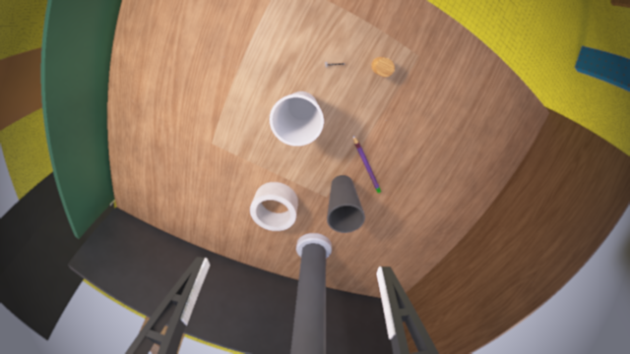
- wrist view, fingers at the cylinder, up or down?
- Go up to aim at the cylinder.
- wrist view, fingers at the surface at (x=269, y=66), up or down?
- Go up to aim at the surface at (x=269, y=66).
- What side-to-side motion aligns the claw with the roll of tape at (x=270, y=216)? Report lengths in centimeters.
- I'd say 9.8 centimeters to the left.
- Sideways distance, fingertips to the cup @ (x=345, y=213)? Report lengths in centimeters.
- Estimate: 6.6 centimeters to the right.
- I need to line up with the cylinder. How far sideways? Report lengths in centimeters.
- From here, 11.7 centimeters to the right.
